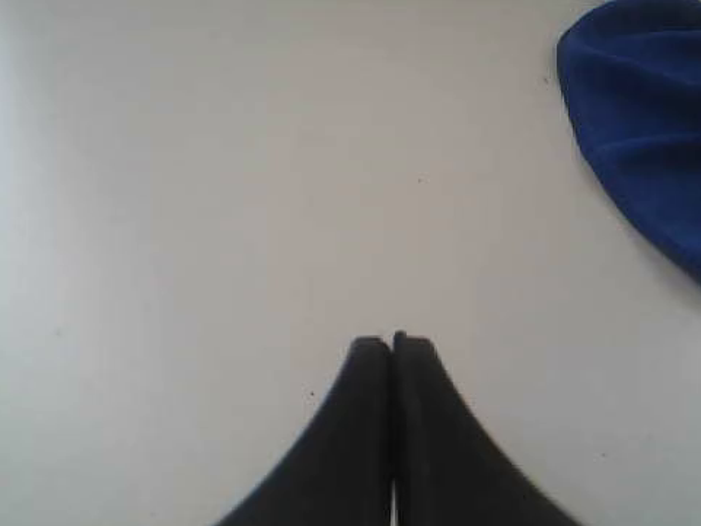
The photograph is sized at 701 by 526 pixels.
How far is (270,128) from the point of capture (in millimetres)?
362

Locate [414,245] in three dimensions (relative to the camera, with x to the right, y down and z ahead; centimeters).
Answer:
(2.8, -0.7, 30.7)

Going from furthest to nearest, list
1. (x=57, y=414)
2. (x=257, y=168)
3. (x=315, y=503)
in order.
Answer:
1. (x=257, y=168)
2. (x=57, y=414)
3. (x=315, y=503)

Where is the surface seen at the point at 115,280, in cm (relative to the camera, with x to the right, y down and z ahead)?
(-9.3, 0.6, 29.3)

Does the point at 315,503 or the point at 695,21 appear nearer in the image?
the point at 315,503

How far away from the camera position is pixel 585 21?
39.2 cm

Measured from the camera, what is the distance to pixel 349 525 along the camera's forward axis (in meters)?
0.070

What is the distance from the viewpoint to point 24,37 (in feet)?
1.371

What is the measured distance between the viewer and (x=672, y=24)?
38.8 centimetres

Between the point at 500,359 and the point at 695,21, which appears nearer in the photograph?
the point at 500,359

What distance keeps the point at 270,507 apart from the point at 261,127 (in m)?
0.306

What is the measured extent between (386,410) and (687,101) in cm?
32.0

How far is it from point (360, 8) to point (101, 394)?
29.6 cm

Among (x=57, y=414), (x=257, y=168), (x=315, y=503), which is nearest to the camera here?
(x=315, y=503)

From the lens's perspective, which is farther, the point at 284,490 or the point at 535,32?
the point at 535,32

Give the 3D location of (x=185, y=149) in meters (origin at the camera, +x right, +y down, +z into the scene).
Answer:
(-0.080, -0.056, 0.351)

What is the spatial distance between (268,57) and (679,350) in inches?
10.49

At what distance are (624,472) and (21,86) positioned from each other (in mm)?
341

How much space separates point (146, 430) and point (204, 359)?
0.032 metres

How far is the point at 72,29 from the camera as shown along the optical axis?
42.4 centimetres

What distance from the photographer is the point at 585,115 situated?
1.178ft

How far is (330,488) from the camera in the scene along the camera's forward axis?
7.7 centimetres

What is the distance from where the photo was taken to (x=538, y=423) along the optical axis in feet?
0.821
